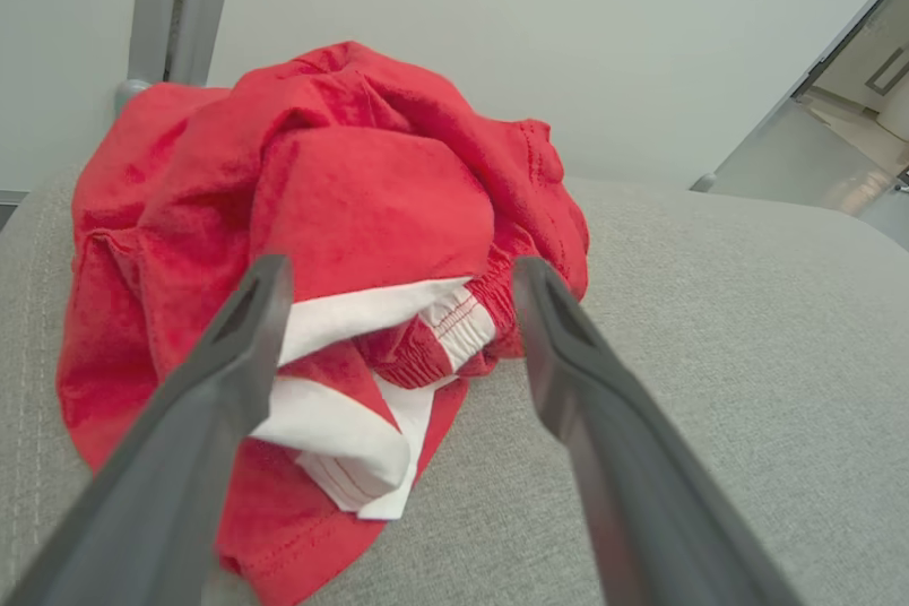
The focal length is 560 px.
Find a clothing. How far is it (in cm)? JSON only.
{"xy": [337, 205], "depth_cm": 15.5}
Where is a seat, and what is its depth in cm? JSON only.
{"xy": [789, 409], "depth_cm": 33.4}
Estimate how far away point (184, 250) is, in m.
0.180
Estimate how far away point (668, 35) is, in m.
0.762
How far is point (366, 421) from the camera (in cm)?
16.0
